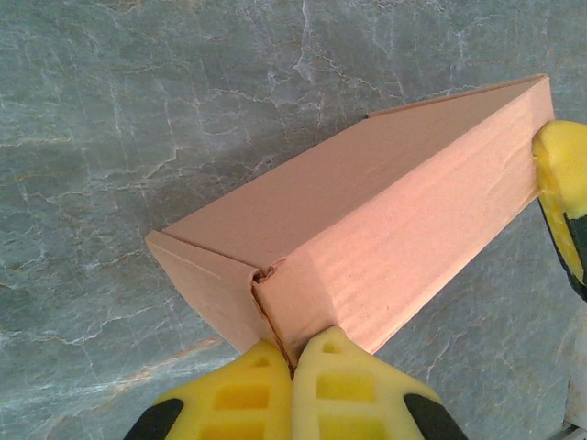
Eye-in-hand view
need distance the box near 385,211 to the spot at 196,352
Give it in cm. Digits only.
12.9
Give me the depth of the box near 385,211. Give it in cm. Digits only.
9.9
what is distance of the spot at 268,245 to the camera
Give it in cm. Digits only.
9.1
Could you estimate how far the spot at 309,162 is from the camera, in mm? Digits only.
165
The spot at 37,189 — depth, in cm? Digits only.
13.6
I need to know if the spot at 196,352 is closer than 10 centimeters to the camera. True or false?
false
